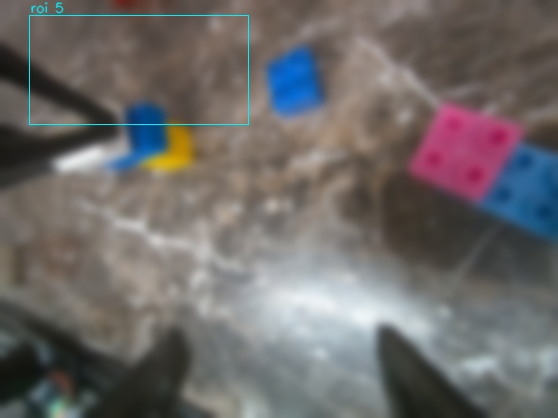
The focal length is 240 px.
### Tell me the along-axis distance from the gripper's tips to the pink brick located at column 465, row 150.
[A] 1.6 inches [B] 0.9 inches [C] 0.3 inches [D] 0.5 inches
[A] 1.6 inches

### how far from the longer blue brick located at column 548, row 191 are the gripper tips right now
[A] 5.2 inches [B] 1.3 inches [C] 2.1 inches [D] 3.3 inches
[A] 5.2 inches

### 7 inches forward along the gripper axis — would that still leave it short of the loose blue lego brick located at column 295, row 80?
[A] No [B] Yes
[A] No

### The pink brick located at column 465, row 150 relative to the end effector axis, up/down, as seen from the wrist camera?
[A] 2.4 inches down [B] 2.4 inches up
[B] 2.4 inches up

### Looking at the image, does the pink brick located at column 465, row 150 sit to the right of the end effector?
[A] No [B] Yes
[B] Yes

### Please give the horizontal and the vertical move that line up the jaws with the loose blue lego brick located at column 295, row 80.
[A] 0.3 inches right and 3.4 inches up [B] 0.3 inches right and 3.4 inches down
[A] 0.3 inches right and 3.4 inches up

